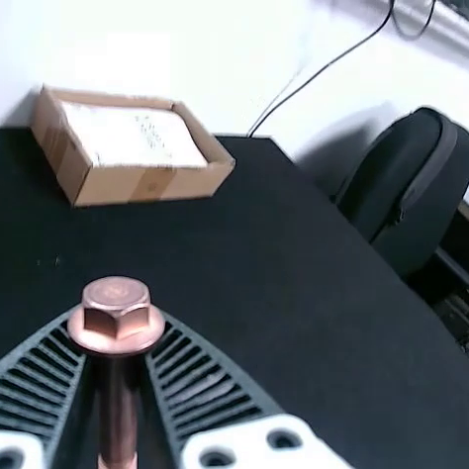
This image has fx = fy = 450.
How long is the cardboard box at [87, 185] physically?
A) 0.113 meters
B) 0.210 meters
B
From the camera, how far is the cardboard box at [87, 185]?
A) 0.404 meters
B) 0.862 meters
A
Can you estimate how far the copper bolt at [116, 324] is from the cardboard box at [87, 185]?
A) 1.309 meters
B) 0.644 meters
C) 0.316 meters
C
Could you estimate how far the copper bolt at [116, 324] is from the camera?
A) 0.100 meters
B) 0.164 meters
A
